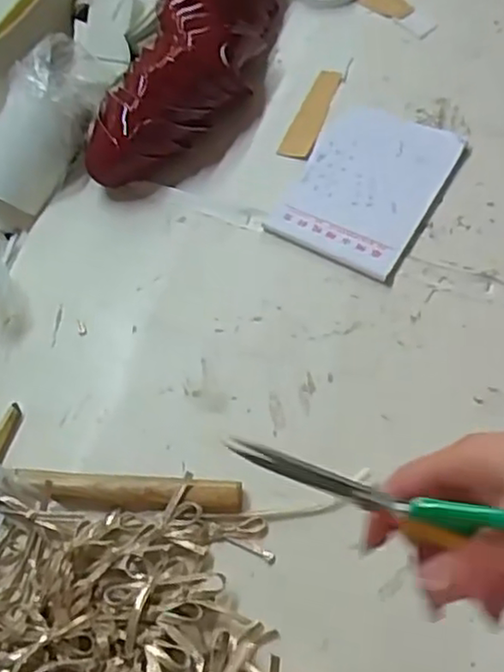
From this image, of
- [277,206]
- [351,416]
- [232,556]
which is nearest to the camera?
[232,556]

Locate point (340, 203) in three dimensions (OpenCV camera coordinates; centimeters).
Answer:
(9.7, -14.5, 75.5)

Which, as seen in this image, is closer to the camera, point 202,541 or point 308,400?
point 202,541

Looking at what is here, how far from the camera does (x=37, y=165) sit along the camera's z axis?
76.0 centimetres

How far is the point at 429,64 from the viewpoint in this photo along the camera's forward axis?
873 millimetres

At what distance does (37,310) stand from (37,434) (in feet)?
0.455

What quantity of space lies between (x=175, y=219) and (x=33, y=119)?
0.618 feet

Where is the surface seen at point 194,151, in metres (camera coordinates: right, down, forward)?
(-0.066, -0.212, 0.780)

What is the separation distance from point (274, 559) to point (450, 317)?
28.7cm

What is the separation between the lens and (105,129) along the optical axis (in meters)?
0.736

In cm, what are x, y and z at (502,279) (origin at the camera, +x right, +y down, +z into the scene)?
(25.1, -5.7, 69.9)

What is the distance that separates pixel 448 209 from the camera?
753 mm

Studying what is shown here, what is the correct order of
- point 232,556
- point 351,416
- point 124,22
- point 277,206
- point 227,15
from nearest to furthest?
point 232,556 < point 351,416 < point 277,206 < point 227,15 < point 124,22

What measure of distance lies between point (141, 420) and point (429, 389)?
10.57 inches

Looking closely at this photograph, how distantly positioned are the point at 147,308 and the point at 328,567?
1.008 ft

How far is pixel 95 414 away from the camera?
650mm

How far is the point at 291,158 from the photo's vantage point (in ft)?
2.642

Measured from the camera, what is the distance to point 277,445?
2.057ft

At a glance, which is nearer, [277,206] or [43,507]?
[43,507]

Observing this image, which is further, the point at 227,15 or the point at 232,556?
the point at 227,15

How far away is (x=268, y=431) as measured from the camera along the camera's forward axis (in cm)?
63.1

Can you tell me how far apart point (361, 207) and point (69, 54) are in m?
0.405

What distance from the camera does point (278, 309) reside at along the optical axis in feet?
2.275
